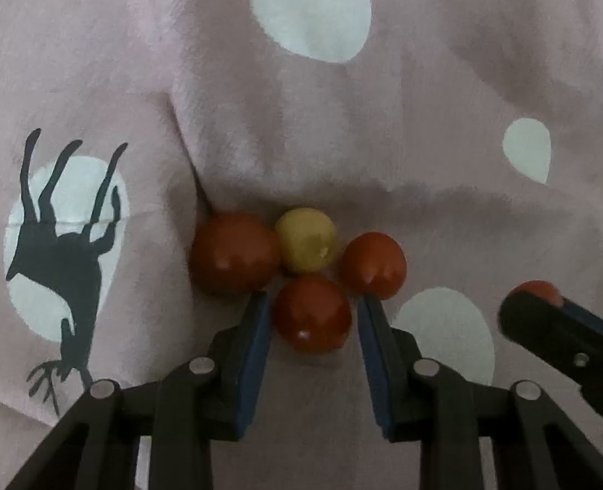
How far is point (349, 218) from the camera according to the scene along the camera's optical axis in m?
0.145

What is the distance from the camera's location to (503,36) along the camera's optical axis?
0.490 ft

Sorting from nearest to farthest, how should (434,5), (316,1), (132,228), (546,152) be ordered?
(132,228)
(316,1)
(434,5)
(546,152)

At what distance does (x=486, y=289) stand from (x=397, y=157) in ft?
0.303

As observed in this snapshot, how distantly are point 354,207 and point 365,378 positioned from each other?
2.88 inches

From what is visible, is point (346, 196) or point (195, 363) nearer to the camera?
point (195, 363)

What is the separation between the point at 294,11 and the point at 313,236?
0.094 m

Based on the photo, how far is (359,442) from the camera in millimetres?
123

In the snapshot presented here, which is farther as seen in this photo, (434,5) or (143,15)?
(434,5)

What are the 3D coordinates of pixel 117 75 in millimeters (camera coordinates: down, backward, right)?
(-64, -105, -73)

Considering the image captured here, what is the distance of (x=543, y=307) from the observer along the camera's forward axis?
0.301ft

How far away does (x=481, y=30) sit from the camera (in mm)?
150

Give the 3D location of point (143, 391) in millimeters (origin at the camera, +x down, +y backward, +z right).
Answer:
(39, -76, -42)

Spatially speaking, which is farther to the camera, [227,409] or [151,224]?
[151,224]

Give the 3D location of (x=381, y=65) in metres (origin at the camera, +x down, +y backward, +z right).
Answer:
(-0.086, -0.144, 0.038)

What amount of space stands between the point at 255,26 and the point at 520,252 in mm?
189

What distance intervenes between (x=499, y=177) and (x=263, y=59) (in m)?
0.143

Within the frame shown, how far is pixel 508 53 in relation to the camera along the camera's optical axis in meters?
0.159

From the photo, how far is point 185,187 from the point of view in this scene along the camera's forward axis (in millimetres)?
109

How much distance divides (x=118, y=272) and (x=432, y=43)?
0.193 metres

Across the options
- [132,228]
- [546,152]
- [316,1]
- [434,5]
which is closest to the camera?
[132,228]

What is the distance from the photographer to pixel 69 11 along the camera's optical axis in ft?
0.283

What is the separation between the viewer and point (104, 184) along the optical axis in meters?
0.109
